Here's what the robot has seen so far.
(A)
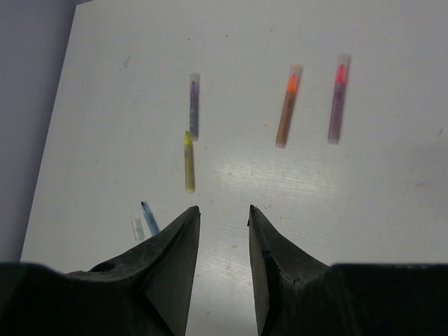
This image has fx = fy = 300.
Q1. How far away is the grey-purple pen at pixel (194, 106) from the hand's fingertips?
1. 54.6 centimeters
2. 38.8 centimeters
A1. 2

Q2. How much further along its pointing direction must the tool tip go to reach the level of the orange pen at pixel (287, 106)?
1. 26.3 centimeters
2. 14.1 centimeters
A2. 1

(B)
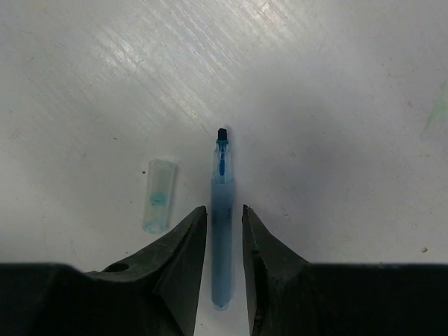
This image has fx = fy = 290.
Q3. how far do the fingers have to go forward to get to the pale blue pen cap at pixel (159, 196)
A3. 1.2 centimeters

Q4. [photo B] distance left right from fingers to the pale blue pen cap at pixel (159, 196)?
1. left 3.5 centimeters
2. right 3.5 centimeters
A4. 1

